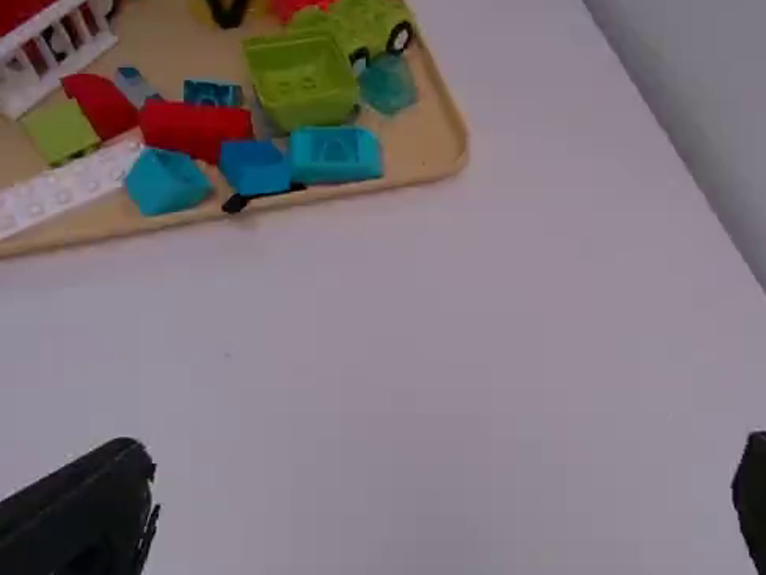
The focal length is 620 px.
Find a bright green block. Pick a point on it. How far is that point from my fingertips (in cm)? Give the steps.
Where the fingertips would meet: at (447, 470), depth ≈ 9.5 cm
Bright green block: at (58, 128), depth ≈ 37.0 cm
Forward = object depth - fingertip depth = 37.0 - 9.5 = 27.5 cm
Right of the fingertips ≈ -23.4 cm
Down from the fingertips ≈ -10.5 cm
Distance = sqrt(forward^2 + right^2 + down^2) = sqrt(27.5^2 + (-23.4)^2 + (-10.5)^2) = 37.6 cm
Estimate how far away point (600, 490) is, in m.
0.326
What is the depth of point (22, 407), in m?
0.304
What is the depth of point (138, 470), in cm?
9.2
